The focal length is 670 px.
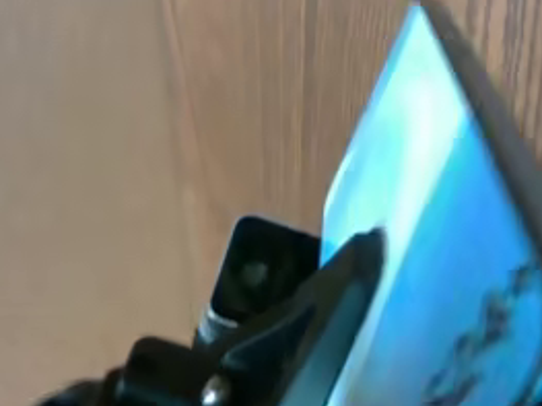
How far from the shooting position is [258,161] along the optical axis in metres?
0.509

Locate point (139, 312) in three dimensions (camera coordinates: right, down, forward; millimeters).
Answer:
(-130, 110, 672)

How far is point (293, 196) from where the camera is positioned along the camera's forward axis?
0.492 metres

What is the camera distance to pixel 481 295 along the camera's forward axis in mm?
81

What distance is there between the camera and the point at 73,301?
608 mm

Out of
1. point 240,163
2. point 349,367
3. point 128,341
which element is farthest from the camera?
point 128,341

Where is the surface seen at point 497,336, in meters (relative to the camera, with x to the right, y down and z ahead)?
(0.025, 0.015, 0.072)

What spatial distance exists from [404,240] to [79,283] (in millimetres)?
524

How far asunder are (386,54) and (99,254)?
0.342m

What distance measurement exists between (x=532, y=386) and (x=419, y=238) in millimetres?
53

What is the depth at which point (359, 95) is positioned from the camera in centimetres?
39.6

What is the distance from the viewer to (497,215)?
8.3 centimetres

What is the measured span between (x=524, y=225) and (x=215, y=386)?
10.4 centimetres

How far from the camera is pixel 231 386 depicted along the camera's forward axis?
0.533 feet

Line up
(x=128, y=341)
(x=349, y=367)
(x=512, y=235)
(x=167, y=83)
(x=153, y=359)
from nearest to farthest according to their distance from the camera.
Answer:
1. (x=512, y=235)
2. (x=349, y=367)
3. (x=153, y=359)
4. (x=167, y=83)
5. (x=128, y=341)

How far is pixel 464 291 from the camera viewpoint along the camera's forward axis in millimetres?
87

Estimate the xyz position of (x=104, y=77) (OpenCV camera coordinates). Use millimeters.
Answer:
(-126, -95, 526)

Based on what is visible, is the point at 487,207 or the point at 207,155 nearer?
the point at 487,207

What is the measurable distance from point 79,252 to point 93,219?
33 mm

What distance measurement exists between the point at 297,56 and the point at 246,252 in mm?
230

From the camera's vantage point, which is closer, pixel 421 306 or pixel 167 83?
pixel 421 306

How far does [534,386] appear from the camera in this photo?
2.44 inches

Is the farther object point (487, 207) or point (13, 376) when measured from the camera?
point (13, 376)
